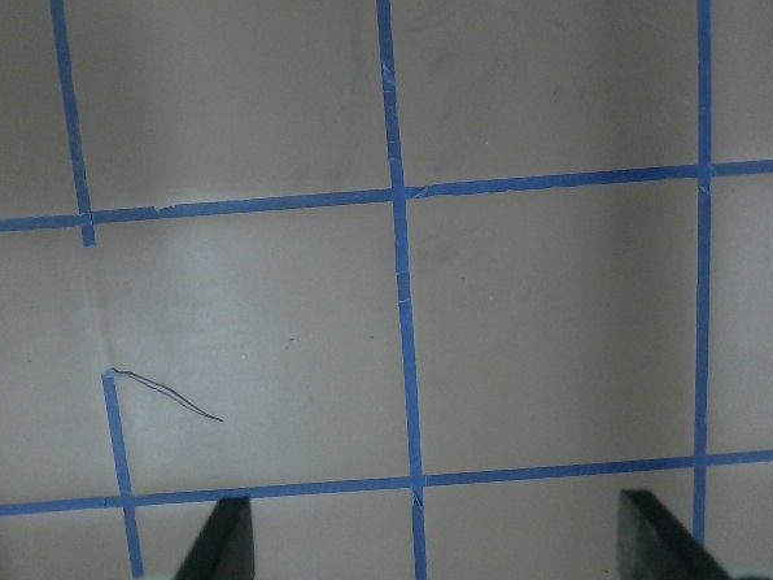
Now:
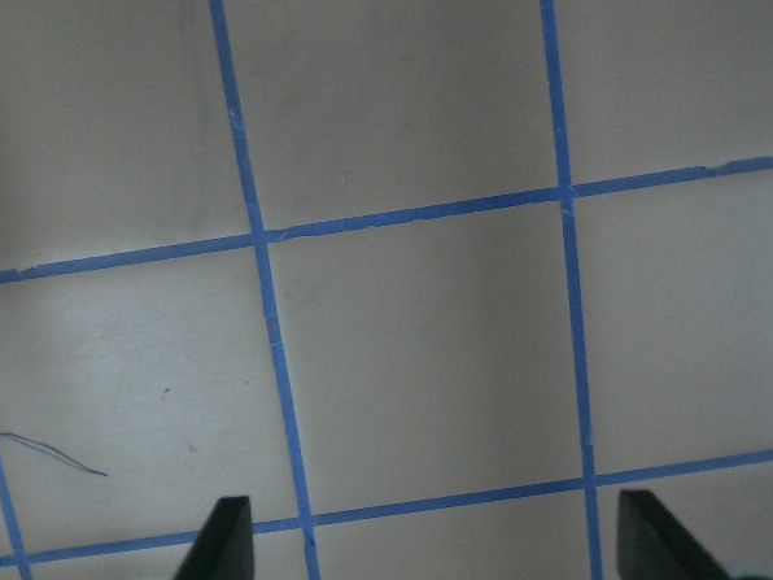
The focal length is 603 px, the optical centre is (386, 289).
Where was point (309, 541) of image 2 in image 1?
[417, 501]
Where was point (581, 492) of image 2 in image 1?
[690, 470]
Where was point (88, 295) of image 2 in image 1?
[224, 238]
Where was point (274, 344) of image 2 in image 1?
[402, 301]
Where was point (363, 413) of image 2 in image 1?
[483, 376]
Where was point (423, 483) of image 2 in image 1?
[535, 451]
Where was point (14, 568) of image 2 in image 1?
[119, 510]
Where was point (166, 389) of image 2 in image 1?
[291, 339]
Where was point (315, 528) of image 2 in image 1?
[425, 489]
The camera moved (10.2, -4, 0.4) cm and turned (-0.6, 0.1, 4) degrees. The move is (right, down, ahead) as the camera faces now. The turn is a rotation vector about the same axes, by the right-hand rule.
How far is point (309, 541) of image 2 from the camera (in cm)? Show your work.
Same point in image 1: (417, 501)
Lens distortion: small
Without the rotation = (417, 501) rotated by (0.6, -0.1, -4) degrees = (430, 491)
Parallax in x = 430 − 309 = 121 px
Pixels from centre = 430 − 386 = 44 px
Depth = (focal length × move right − pixels from centre × move ahead) / parallax = (603 × 10.2 − 44 × 0.4) / 121 = (6150.6 − 17.6) / 121 = 6133 / 121 = 50.7 cm
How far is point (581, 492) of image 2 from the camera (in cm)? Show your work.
Same point in image 1: (690, 470)
Lens distortion: small
Without the rotation = (690, 470) rotated by (0.6, -0.1, -4) degrees = (699, 441)
Parallax in x = 699 − 581 = 118 px
Pixels from centre = 699 − 386 = 313 px
Depth = (focal length × move right − pixels from centre × move ahead) / parallax = (603 × 10.2 − 313 × 0.4) / 118 = (6150.6 − 125.2) / 118 = 6025.4 / 118 = 51.1 cm
